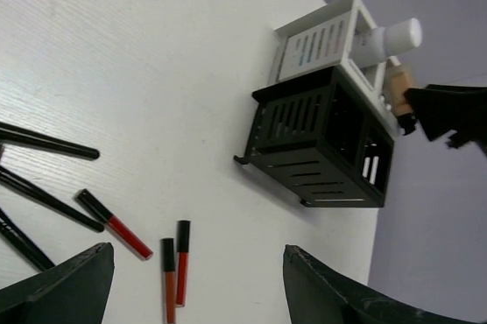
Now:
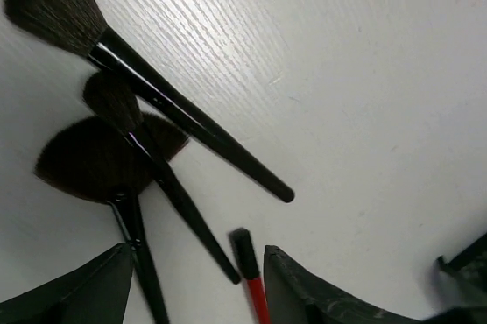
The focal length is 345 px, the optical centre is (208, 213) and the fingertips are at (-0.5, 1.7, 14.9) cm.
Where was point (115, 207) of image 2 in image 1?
out of view
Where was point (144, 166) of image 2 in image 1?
out of view
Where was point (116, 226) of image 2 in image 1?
out of view
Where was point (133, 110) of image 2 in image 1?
out of view
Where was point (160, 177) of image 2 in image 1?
[1, 176]
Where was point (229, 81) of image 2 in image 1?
[9, 100]
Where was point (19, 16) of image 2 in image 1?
out of view
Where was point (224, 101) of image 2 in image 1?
[12, 112]
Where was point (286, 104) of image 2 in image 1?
[55, 100]
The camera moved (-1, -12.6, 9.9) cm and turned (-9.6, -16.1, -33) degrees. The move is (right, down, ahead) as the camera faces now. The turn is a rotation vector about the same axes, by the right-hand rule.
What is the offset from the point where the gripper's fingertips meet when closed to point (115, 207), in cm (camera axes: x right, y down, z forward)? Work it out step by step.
Match in image 1: out of view, so can't triangulate
Estimated depth ≈ 20.1 cm
Right of the camera = (x - centre x) × depth / focal length = (115 - 208) × 20.1 / 345 = -5.4 cm
Down from the camera = (y - centre y) × depth / focal length = (207 - 213) × 20.1 / 345 = -0.3 cm
From the fingertips = (right, down, depth) - fingertips = (-5.4, -0.3, 20.1) - (-0.5, 1.7, 14.9) = (-4.9, -2.0, 5.2) cm
Between the fingers? no
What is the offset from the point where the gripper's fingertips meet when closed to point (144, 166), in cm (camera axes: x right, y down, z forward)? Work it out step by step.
Match in image 1: out of view, so can't triangulate
Estimated depth ≈ 19.6 cm
Right of the camera = (x - centre x) × depth / focal length = (144 - 208) × 19.6 / 345 = -3.6 cm
Down from the camera = (y - centre y) × depth / focal length = (166 - 213) × 19.6 / 345 = -2.7 cm
From the fingertips = (right, down, depth) - fingertips = (-3.6, -2.7, 19.6) - (-0.5, 1.7, 14.9) = (-3.1, -4.4, 4.7) cm
Between the fingers? no
